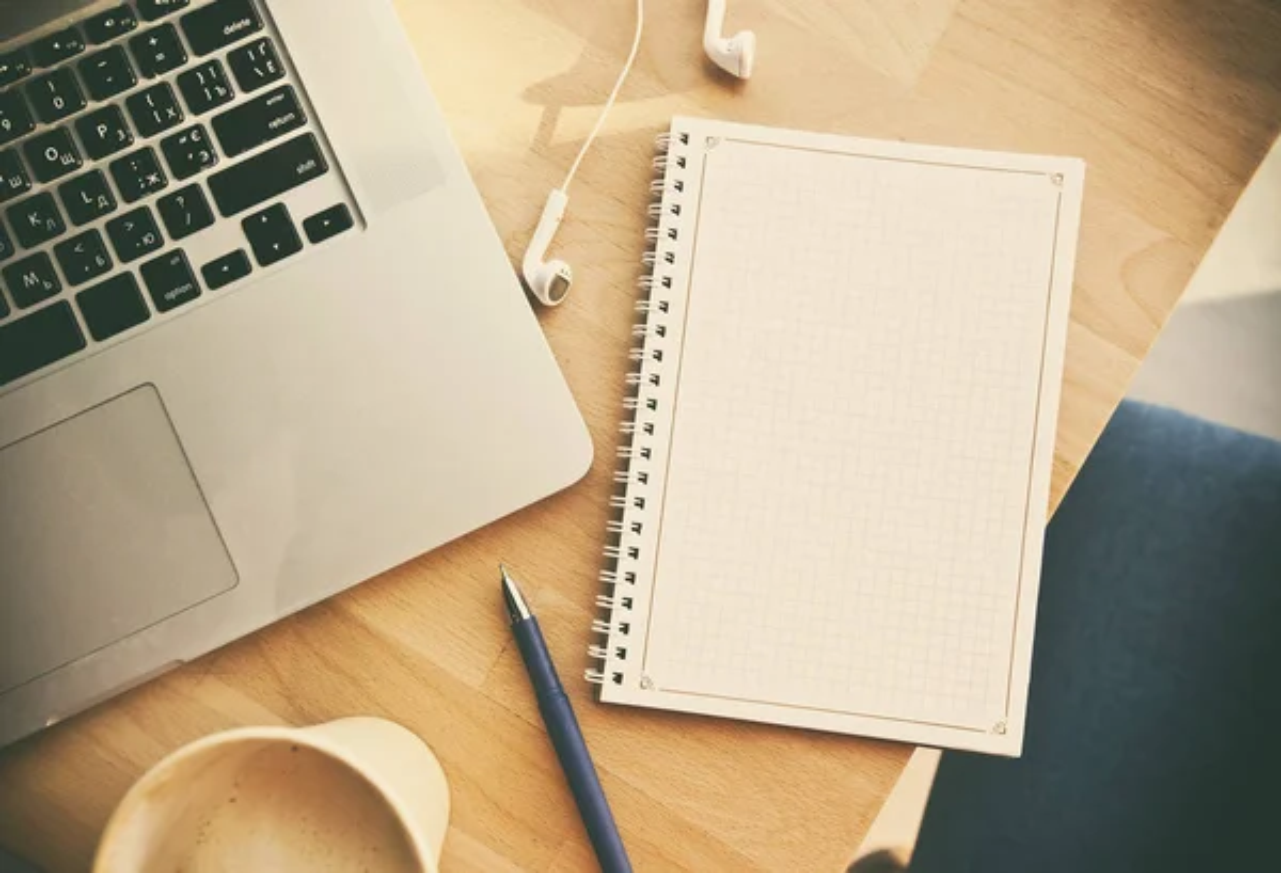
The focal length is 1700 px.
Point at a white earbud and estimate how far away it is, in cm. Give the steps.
Position in the image: (534, 261)
Edge pixels: (545, 304), (556, 188)
Size in the image = √((556 − 545)² + (304 − 188)²) = 117 px
Physical size ≈ 4.1 cm
Depth = focal length × physical size ÷ size in the image = 1700 × 4.1 ÷ 117 = 59.6 cm
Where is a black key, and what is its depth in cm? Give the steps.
Position in the image: (267, 173)
Edge pixels: (214, 199), (319, 152)
Size in the image = √((319 − 214)² + (199 − 152)²) = 115 px
Physical size ≈ 3.8 cm
Depth = focal length × physical size ÷ size in the image = 1700 × 3.8 ÷ 115 = 56.2 cm
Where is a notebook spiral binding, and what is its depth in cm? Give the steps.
Position in the image: (641, 413)
Edge pixels: (607, 681), (675, 135)
Size in the image = √((675 − 607)² + (681 − 135)²) = 550 px
Physical size ≈ 19.5 cm
Depth = focal length × physical size ÷ size in the image = 1700 × 19.5 ÷ 550 = 60.3 cm
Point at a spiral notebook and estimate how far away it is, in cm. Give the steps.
Position in the image: (837, 434)
Edge pixels: (808, 724), (872, 144)
Size in the image = √((872 − 808)² + (724 − 144)²) = 584 px
Physical size ≈ 20.6 cm
Depth = focal length × physical size ÷ size in the image = 1700 × 20.6 ÷ 584 = 60.0 cm
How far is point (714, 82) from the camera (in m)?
0.62
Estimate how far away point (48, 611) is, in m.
0.58
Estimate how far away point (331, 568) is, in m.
0.59
